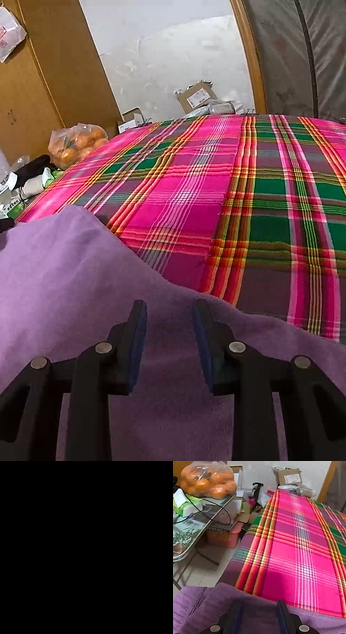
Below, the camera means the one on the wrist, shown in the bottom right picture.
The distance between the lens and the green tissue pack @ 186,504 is 44.3 centimetres.
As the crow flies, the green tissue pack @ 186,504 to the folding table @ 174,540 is 17.1 centimetres.
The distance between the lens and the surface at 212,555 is 111.0 centimetres.
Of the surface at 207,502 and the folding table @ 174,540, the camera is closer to the folding table @ 174,540.
